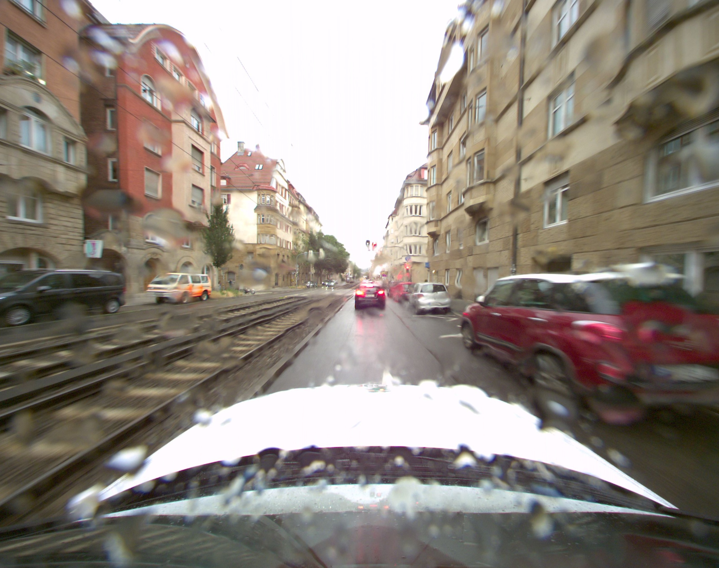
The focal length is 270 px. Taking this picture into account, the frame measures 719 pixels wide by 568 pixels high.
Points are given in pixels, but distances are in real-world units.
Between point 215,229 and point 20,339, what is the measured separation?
18289 mm

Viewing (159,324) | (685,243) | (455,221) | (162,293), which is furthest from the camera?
(455,221)

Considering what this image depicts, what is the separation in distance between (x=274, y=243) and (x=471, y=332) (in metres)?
44.5

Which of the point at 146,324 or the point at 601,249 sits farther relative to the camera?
the point at 146,324

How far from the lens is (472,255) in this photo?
684 inches

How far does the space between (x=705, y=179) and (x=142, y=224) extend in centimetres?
2720

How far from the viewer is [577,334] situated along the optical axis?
116 inches

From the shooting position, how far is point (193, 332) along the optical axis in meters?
7.43

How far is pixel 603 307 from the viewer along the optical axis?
2882 mm

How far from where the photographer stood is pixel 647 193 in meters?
6.74

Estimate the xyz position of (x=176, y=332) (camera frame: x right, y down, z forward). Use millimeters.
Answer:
(-5310, 1401, 7605)

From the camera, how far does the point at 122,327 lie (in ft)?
26.7

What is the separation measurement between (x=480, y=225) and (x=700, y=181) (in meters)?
11.1

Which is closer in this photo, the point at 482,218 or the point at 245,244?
the point at 482,218

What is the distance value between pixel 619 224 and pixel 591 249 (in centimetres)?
102

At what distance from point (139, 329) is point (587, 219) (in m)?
14.1

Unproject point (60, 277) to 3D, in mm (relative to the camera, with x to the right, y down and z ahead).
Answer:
(-11571, -194, 10251)

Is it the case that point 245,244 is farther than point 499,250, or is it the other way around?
point 245,244

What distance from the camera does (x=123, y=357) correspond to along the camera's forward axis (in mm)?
4955

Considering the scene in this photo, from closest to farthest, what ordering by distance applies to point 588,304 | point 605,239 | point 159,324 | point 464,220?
1. point 588,304
2. point 605,239
3. point 159,324
4. point 464,220

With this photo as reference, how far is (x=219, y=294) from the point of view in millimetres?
21698

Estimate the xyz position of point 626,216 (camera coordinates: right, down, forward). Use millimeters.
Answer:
(6880, -1709, 7056)

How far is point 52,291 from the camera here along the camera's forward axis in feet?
32.6
